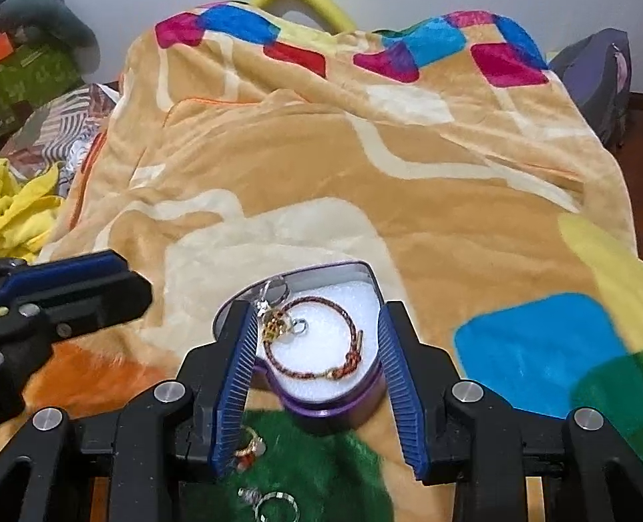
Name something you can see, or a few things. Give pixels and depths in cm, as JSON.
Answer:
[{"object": "heart-shaped box", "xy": [366, 393], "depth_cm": 19.4}]

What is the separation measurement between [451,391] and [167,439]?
5.7 cm

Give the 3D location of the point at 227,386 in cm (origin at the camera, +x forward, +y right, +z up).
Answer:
(8.6, -2.0, -2.8)

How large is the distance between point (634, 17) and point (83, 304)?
5.837ft

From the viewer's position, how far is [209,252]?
31.6cm

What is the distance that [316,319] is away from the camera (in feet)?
0.796

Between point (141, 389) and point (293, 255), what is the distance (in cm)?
14.3

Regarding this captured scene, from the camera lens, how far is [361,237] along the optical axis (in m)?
0.300

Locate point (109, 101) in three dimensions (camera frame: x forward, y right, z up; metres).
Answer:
(0.911, -0.554, 0.403)

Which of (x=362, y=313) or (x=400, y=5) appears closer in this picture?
(x=362, y=313)

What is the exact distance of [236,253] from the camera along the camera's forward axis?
12.27 inches

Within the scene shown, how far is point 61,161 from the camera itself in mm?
690

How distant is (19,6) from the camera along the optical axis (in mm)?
1051

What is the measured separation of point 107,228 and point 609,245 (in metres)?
0.421

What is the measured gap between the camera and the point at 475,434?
0.069m

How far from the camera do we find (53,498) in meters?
0.050

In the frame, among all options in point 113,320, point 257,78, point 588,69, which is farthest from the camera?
point 588,69

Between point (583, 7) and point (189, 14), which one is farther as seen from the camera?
point (583, 7)
